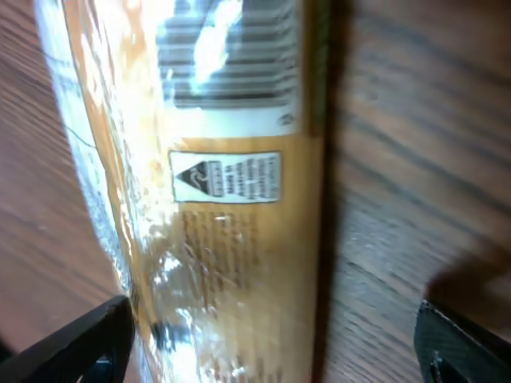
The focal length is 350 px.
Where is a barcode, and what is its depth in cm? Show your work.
Pixel: (227, 57)
Edge pixels: (159, 54), (297, 54)
Size in pixels = 297 - 159 = 138 px
Real size ≈ 2.6 cm
Distance from the camera = focal length · real size / size in pixels = 350 · 2.6 / 138 = 6.6 cm
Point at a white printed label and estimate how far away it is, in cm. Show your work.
Pixel: (217, 177)
Edge pixels: (172, 177), (280, 178)
Size in pixels = √((280 - 172)² + (178 - 177)²) = 108 px
Real size ≈ 2.3 cm
Distance from the camera = focal length · real size / size in pixels = 350 · 2.3 / 108 = 7.5 cm
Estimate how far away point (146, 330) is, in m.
0.099
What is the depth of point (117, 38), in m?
0.067
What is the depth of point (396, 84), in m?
0.079
